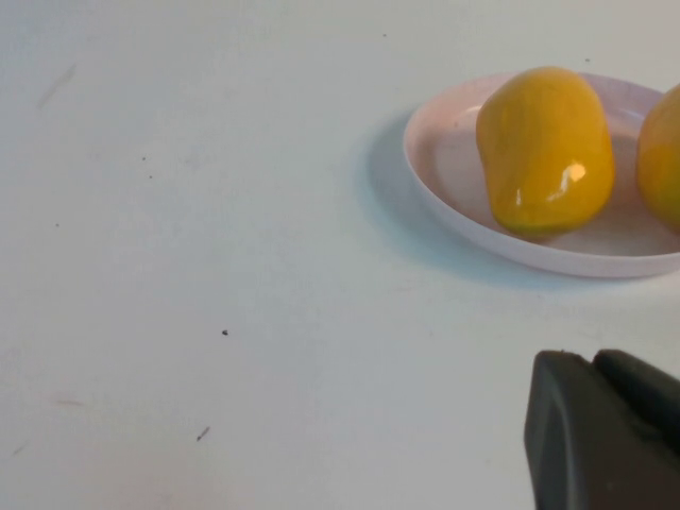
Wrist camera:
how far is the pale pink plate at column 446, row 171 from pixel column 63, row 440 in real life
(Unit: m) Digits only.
0.239
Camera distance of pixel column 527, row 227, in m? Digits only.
0.295
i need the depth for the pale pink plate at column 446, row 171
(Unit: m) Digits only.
0.368
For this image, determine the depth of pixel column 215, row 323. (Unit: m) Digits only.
0.285
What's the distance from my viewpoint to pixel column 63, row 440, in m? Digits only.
0.243
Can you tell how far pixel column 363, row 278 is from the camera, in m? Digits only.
0.305
